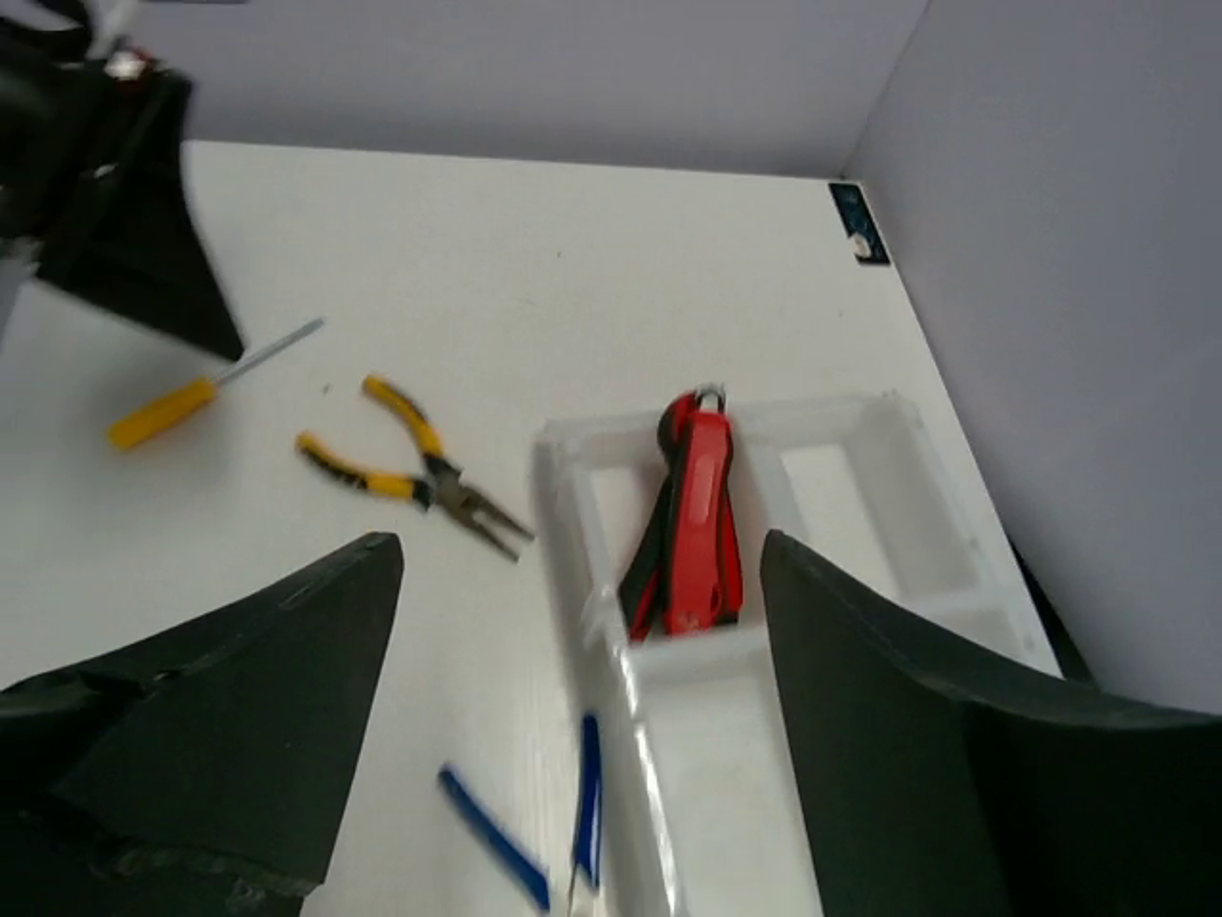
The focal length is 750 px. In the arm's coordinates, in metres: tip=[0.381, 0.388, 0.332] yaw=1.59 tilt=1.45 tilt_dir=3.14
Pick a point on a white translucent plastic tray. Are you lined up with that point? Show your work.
White translucent plastic tray: at (701, 816)
Where the gripper would land if lowered vertically: (487, 795)
Gap right in the picture ≈ 0.121 m
Gap up in the picture ≈ -0.007 m
Picture right, in the arm's axes = (cos(yaw), sin(yaw)) = (cos(1.59), sin(1.59)) = (-0.019, 1.000)
Picture up, in the arm's axes = (-sin(yaw), cos(yaw)) = (-1.000, -0.019)
Move = gap right × picture right + gap up × picture up = 0.121 × (-0.019, 1.000) + (-0.007) × (-1.000, -0.019) = (0.005, 0.121) m
Goal = tip + move = (0.381, 0.388) + (0.005, 0.121) = (0.386, 0.509) m
Distance to move = √(0.005² + 0.121²) = 0.121 m
Lined up (within 0.02 m)? 0.121 ≥ 0.02, so no
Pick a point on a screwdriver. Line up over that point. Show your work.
Screwdriver: at (172, 409)
Where the gripper would land if lowered vertically: (487, 795)
Gap right in the picture ≈ -0.223 m
Gap up in the picture ≈ 0.217 m
Picture right, in the arm's axes = (cos(yaw), sin(yaw)) = (cos(1.59), sin(1.59)) = (-0.019, 1.000)
Picture up, in the arm's axes = (-sin(yaw), cos(yaw)) = (-1.000, -0.019)
Move = gap right × picture right + gap up × picture up = -0.223 × (-0.019, 1.000) + 0.217 × (-1.000, -0.019) = (-0.213, -0.227) m
Goal = tip + move = (0.381, 0.388) + (-0.213, -0.227) = (0.168, 0.161) m
Distance to move = √((-0.213)² + (-0.227)²) = 0.311 m
Lined up to begin with (within 0.02 m)? 0.311 ≥ 0.02, so no
